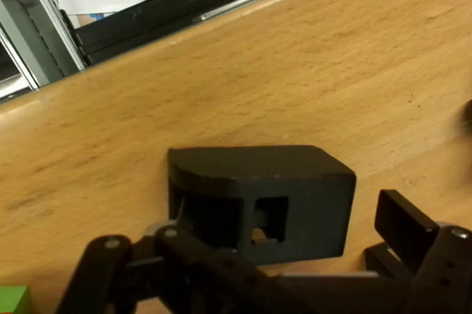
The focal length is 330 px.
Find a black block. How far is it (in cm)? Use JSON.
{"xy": [261, 197], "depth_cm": 14.2}
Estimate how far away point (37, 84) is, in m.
0.32
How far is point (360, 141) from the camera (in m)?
0.19
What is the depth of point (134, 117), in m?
0.16
